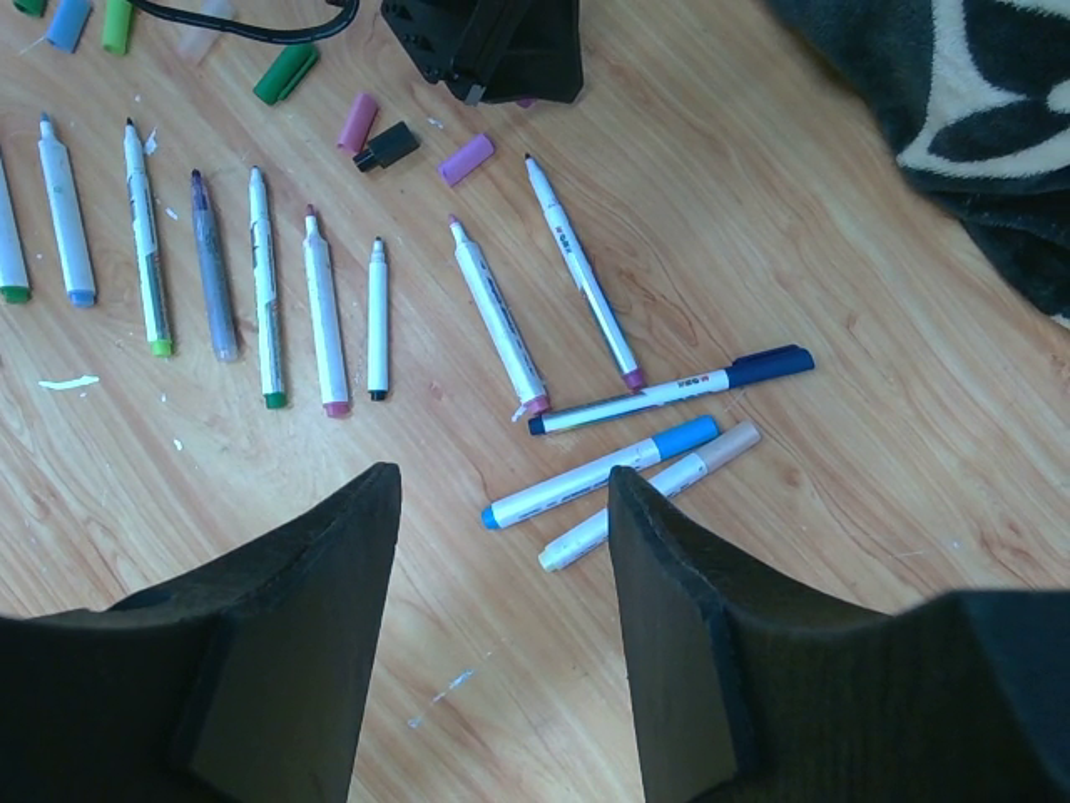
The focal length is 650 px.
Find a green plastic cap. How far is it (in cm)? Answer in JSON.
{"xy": [295, 59], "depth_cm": 34.5}
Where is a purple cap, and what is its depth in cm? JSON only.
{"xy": [477, 151], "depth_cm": 33.5}
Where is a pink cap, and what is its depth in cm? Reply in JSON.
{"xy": [358, 124], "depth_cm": 34.0}
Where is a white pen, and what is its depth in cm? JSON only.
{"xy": [61, 188], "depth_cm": 34.9}
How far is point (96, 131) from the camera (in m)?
0.359
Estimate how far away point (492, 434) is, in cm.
33.2
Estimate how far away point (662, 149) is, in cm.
33.6
